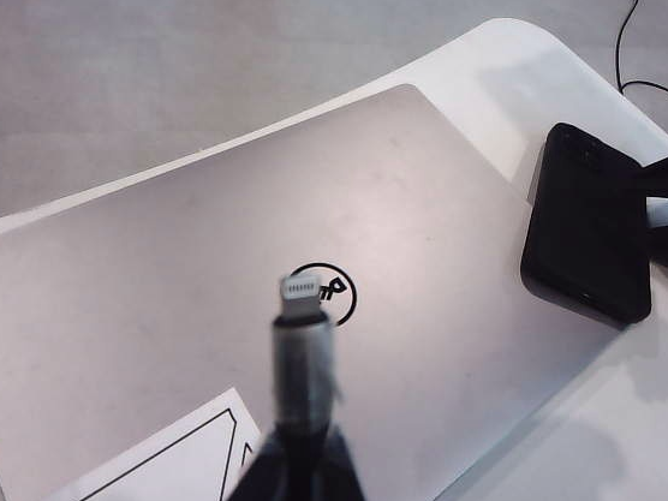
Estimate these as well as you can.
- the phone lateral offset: right: 148 mm
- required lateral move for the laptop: left
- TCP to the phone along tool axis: 227 mm
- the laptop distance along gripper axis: 152 mm
